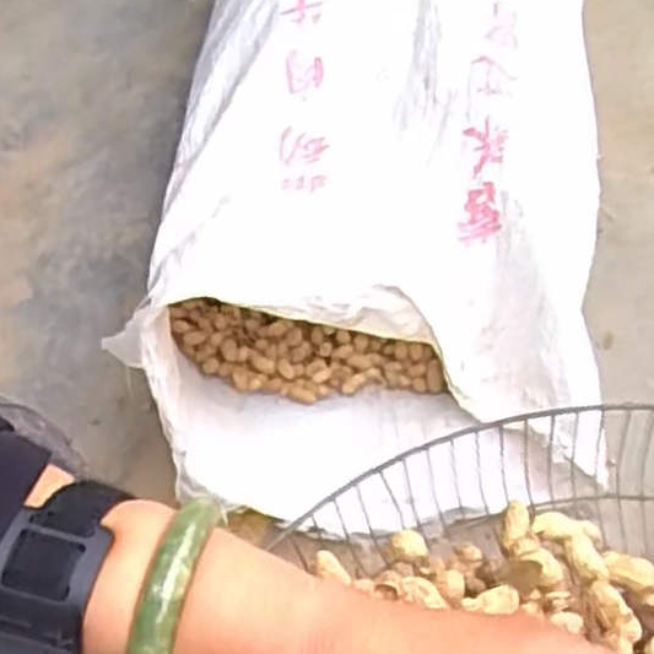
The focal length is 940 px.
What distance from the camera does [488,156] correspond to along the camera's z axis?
3.107ft

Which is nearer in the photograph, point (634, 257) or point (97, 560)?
point (97, 560)

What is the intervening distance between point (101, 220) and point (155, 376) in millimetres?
414

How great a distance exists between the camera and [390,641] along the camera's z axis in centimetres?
29.0

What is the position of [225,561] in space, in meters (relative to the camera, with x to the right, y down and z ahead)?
(-0.033, 0.075, 0.304)

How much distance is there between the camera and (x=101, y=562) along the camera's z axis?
0.992 ft

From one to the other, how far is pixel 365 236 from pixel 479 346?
174 millimetres

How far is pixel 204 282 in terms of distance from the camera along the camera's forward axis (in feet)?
2.53

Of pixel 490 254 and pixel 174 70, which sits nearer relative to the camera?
pixel 490 254

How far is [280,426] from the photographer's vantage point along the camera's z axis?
93.5 centimetres

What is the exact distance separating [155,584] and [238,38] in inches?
33.36

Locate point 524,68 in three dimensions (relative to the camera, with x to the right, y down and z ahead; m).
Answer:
(0.210, -0.275, 0.996)

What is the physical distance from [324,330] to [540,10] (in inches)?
17.48

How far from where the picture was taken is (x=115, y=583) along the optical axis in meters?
0.30

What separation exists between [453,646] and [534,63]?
0.84 m

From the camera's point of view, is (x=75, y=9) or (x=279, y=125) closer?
(x=279, y=125)

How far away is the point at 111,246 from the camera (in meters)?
1.11

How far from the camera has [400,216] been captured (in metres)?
0.99

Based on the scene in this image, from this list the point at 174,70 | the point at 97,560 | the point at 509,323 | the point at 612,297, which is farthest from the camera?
the point at 174,70

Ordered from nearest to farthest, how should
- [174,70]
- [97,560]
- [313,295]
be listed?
1. [97,560]
2. [313,295]
3. [174,70]

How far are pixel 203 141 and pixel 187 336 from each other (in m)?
0.21

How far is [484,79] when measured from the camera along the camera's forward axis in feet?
3.24

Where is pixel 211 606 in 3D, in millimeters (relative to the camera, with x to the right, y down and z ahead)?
(-36, 87, 293)
